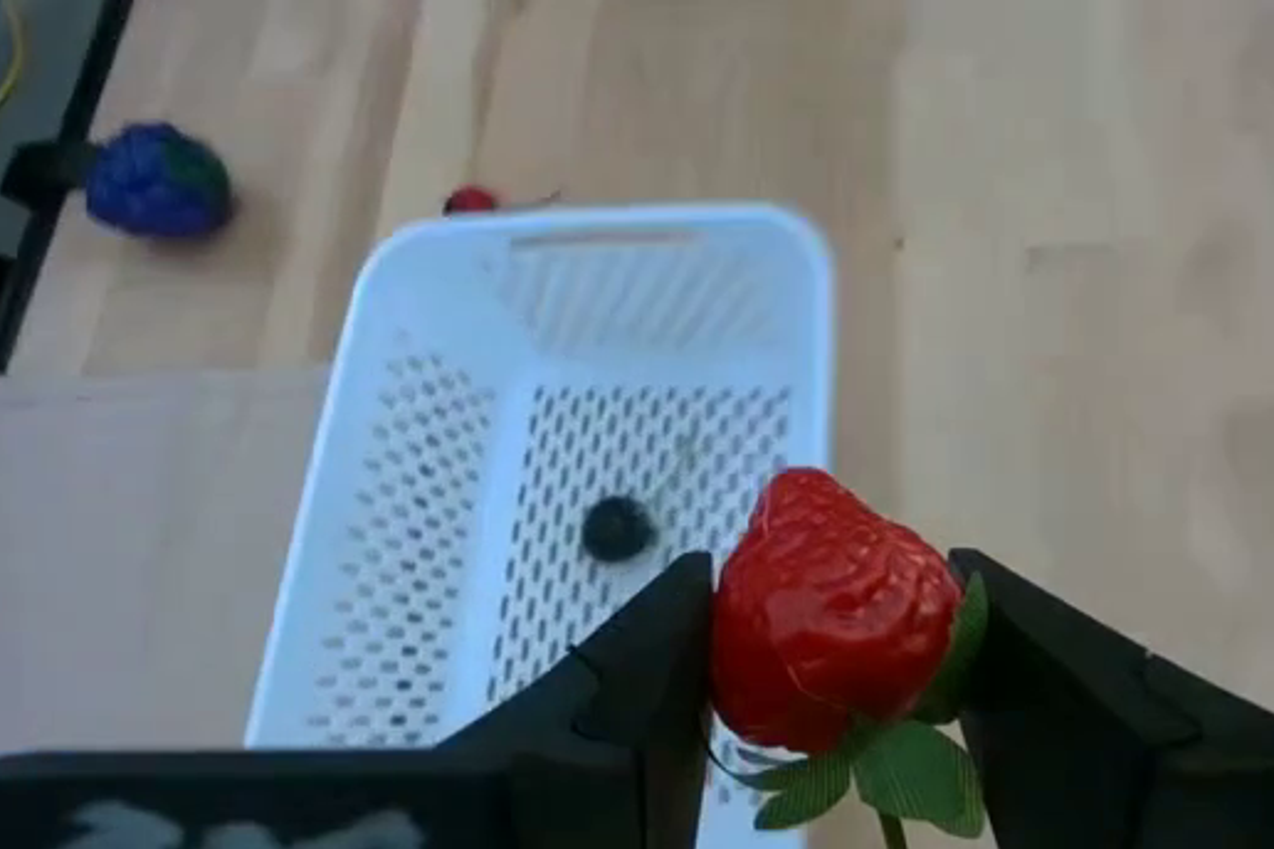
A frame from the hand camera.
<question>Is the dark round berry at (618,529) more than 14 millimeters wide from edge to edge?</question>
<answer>yep</answer>
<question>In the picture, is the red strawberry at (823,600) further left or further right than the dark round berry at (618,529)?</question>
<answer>right</answer>
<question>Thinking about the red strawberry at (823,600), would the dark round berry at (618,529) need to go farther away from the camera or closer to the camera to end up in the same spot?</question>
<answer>closer</answer>
